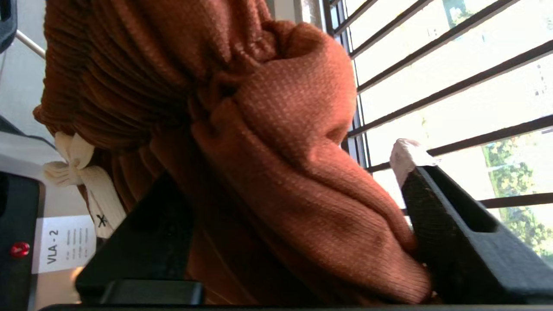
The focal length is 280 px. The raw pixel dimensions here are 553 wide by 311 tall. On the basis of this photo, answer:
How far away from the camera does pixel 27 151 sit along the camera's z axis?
1.933 ft

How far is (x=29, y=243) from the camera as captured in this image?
1.744 ft

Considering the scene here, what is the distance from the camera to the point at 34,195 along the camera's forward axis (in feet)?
1.89

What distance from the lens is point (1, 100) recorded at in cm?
78.6

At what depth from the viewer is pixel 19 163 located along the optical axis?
57.2cm

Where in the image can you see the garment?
[259,129]

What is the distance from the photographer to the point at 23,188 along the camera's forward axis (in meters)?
0.56

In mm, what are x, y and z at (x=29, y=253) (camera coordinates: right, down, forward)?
(-476, 184, 525)

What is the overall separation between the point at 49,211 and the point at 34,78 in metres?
0.52

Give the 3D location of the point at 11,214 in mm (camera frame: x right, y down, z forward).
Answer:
(-525, 112, 540)

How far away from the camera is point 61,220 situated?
56.6cm

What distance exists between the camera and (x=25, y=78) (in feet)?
2.73
